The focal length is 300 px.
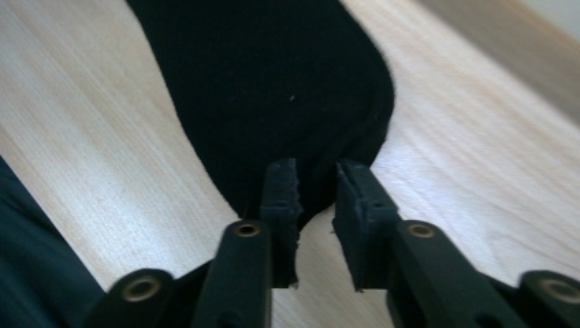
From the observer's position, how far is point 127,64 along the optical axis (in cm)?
14.5

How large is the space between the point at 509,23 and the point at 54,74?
21.4cm

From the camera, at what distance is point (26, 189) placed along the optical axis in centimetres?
14.4

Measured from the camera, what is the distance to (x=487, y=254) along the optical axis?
0.11 meters

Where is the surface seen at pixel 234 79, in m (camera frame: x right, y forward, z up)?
(-0.022, 0.121, 0.034)

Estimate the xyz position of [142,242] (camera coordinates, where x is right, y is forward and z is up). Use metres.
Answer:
(-0.066, 0.132, -0.035)

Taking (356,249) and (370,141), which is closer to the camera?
(356,249)

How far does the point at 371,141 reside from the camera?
0.356ft

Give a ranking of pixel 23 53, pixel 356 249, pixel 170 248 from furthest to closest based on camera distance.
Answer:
pixel 23 53 > pixel 170 248 > pixel 356 249

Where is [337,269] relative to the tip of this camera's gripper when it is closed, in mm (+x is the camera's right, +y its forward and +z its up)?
(10, 8, -36)

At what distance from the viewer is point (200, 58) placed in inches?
4.97

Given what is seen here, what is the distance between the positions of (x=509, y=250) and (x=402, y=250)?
0.09 meters

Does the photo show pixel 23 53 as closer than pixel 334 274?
No

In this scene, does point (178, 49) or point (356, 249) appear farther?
point (178, 49)

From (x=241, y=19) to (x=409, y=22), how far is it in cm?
7.3

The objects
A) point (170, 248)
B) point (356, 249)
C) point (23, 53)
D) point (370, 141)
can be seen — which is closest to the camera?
point (356, 249)

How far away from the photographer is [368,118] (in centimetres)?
10.7

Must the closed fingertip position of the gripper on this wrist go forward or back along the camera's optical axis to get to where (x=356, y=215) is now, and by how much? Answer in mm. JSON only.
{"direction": "back", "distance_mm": 43}

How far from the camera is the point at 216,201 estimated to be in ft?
0.43

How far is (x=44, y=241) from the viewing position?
19.8 centimetres

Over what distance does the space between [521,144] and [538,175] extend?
0.01m

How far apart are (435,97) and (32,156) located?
191mm

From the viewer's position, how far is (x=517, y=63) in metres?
0.12

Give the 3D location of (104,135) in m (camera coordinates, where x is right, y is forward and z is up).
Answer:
(-0.089, 0.142, 0.013)

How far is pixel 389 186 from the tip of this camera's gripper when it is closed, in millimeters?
33

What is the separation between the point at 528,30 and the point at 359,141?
0.09 metres

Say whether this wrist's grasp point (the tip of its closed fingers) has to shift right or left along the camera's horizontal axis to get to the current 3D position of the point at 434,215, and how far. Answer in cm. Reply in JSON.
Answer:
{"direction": "right", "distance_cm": 4.9}
